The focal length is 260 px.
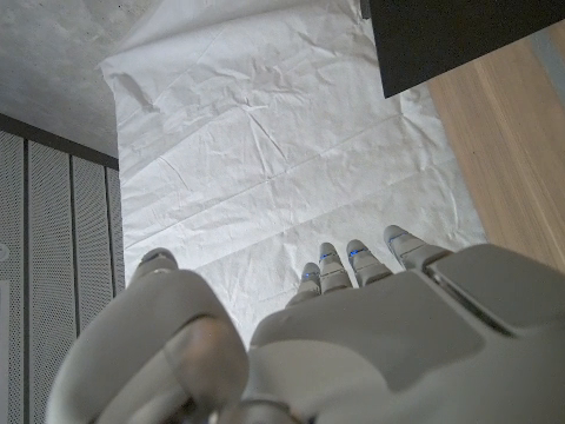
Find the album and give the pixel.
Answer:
(466, 34)

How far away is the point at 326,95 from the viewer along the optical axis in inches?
22.88

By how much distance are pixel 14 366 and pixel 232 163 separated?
118.3cm

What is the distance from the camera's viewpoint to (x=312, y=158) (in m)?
0.577

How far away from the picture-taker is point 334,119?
0.571 metres

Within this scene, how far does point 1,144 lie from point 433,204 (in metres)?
1.692

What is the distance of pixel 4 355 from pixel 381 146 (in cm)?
146.5

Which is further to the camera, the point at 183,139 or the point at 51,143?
the point at 51,143

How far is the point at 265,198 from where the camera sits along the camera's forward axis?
59.6 cm

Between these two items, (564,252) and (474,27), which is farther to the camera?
(564,252)

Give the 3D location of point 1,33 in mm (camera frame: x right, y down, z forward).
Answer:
(-987, -574, 893)

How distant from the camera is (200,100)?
722mm

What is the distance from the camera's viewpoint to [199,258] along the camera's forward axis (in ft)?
2.075

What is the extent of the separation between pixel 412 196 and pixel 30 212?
1557mm

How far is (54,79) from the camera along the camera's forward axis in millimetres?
1090

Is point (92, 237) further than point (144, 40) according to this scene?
Yes

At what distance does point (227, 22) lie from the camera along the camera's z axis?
2.333 ft

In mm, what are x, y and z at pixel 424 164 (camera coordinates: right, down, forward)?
(259, -79, 498)
